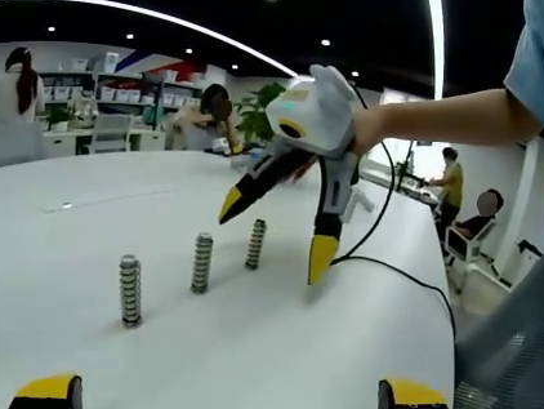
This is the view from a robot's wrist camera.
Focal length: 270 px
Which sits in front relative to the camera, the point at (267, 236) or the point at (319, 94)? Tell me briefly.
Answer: It's the point at (319, 94).
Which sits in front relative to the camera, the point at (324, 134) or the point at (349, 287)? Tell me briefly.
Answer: It's the point at (324, 134).
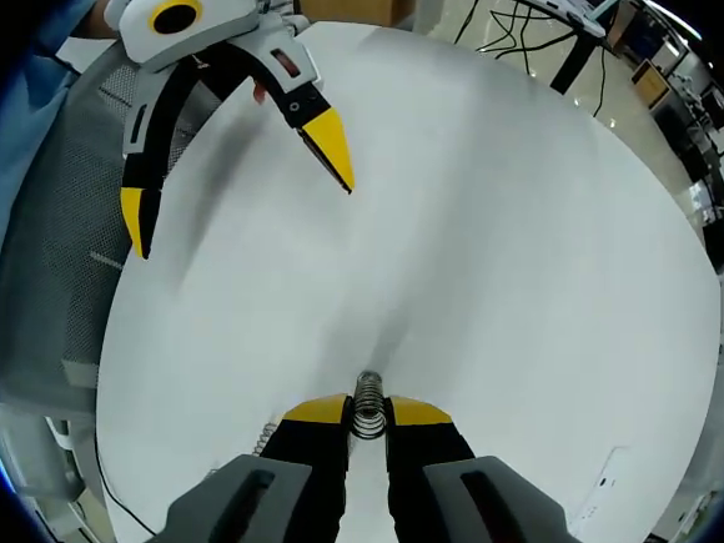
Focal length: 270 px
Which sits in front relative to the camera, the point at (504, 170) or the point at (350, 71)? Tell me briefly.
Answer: It's the point at (504, 170).
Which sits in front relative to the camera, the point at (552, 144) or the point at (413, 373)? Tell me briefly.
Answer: It's the point at (413, 373).
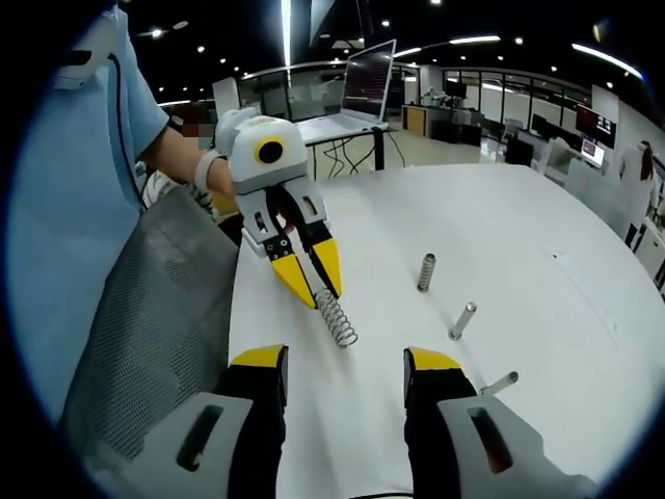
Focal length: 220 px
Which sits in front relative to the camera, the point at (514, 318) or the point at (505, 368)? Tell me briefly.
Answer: It's the point at (505, 368).
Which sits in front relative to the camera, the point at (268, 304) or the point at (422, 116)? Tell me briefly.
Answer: It's the point at (268, 304).
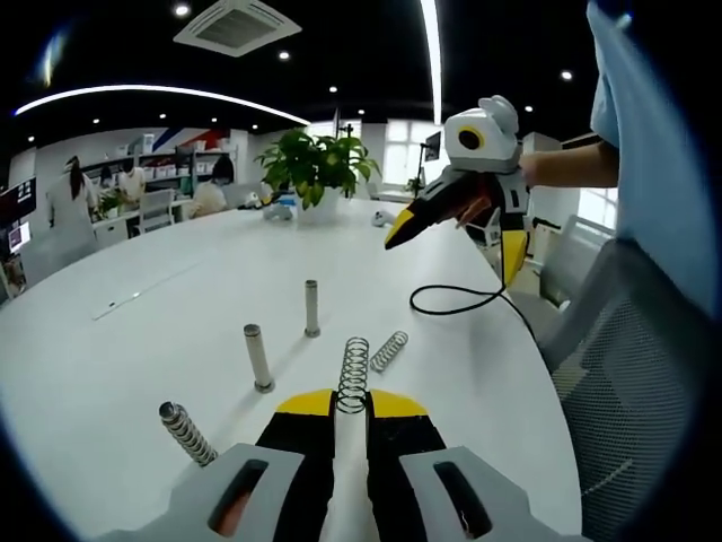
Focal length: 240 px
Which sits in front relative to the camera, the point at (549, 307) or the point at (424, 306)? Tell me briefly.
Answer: It's the point at (424, 306).
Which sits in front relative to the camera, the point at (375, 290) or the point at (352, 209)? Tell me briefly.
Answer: It's the point at (375, 290).
